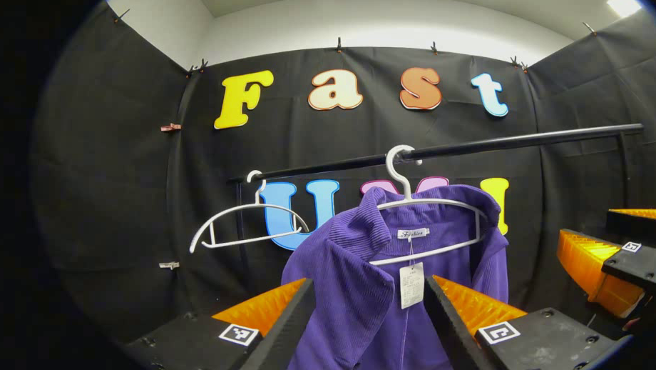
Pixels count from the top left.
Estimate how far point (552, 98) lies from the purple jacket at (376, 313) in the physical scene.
128.0 centimetres
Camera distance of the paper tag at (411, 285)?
33.1 centimetres
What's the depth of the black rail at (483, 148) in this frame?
26.1 centimetres
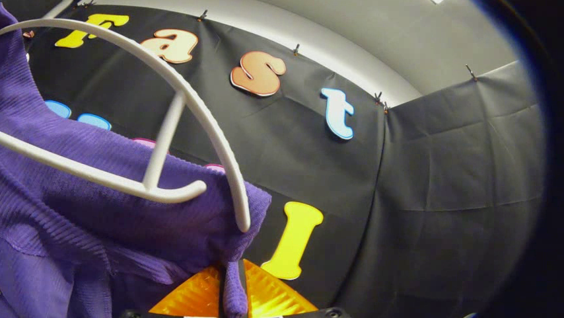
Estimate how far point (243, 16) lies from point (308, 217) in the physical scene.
142.4 centimetres
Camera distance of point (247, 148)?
63.7 centimetres
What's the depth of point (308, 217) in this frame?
67.5 centimetres
